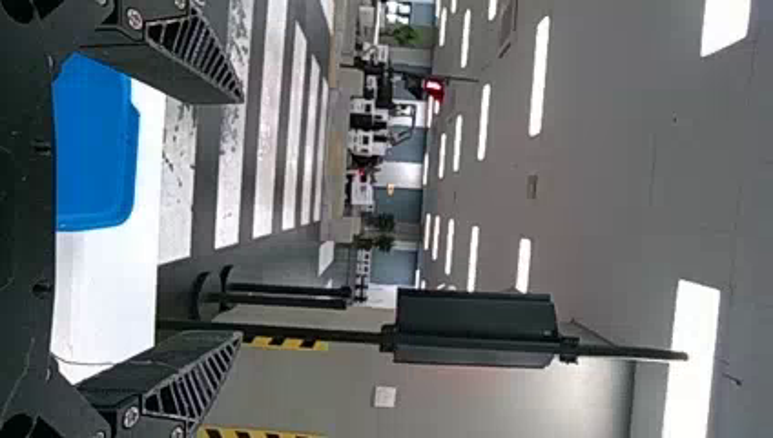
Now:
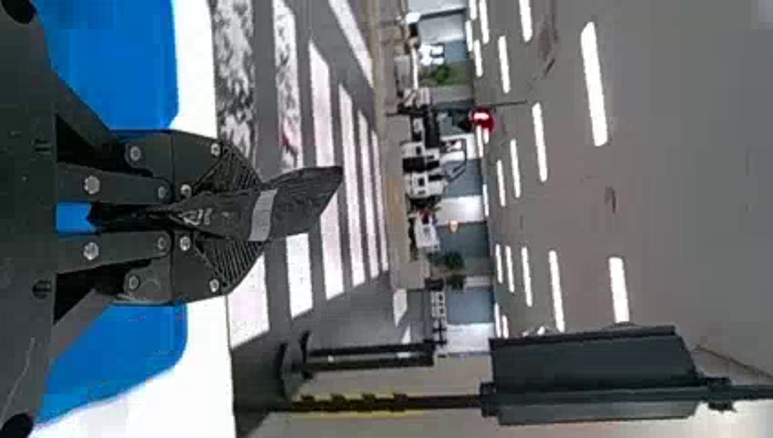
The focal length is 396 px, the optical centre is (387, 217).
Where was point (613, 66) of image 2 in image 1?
[558, 63]
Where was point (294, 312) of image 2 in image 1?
[218, 245]
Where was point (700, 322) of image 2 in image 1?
[579, 300]
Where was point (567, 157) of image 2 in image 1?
[504, 141]
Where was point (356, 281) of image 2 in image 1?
[285, 226]
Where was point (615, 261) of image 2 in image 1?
[525, 243]
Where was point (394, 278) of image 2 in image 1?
[324, 229]
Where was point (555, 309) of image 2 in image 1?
[468, 280]
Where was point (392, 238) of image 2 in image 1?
[328, 190]
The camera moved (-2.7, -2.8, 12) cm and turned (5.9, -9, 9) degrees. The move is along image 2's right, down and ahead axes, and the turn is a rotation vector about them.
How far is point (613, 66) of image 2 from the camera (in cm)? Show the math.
In image 1: (558, 63)
Lens distortion: small
Without the rotation = (558, 63) rotated by (-5.9, 9, -9) degrees = (604, 68)
Shift in x = 604 - 613 = -9 px, too small to triangulate
Depth by eye ~ 363.2 cm
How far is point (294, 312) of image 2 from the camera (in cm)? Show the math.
In image 1: (218, 245)
Lens distortion: small
Without the rotation = (218, 245) rotated by (-5.9, 9, -9) degrees = (294, 304)
Shift in y = 304 - 312 = -8 px, too small to triangulate
Depth by eye ~ 257.1 cm
